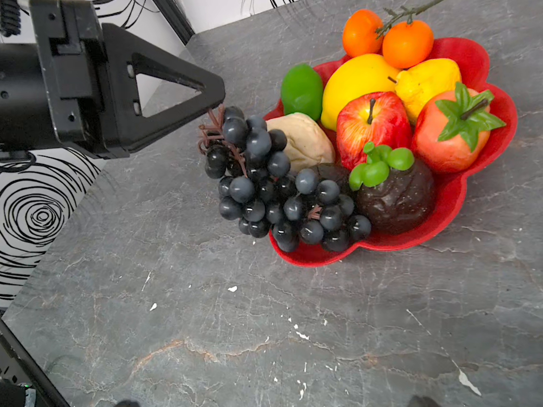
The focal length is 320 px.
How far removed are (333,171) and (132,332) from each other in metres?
0.298

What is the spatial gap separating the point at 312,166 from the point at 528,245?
0.185 metres

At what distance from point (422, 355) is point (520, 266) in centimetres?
9.1

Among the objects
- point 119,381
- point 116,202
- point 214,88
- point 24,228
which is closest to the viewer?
point 214,88

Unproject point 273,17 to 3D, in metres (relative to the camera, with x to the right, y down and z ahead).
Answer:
(0.004, -0.336, 0.654)

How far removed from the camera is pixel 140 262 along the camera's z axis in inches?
17.70

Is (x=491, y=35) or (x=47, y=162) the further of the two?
(x=47, y=162)

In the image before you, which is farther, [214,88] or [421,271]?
[421,271]

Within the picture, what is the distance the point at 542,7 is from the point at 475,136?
0.726 feet

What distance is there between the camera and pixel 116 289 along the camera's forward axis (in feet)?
1.451

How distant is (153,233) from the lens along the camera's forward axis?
0.469 m

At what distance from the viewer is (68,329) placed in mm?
449

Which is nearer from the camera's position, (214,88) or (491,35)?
(214,88)

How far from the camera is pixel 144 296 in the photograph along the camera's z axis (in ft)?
1.336

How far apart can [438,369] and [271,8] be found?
72.5cm

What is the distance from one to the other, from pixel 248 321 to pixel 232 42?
0.569 m

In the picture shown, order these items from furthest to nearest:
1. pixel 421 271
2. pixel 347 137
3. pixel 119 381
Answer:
pixel 119 381 > pixel 347 137 > pixel 421 271

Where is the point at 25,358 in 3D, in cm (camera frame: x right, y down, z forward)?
(-36.4, 21.5, 45.9)

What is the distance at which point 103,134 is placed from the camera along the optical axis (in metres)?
0.199

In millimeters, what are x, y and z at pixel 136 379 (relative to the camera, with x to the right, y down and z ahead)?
(-148, 181, 339)

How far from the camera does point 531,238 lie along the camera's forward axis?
0.761ft

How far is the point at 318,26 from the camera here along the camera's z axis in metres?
0.550

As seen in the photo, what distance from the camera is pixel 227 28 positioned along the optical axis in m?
0.745
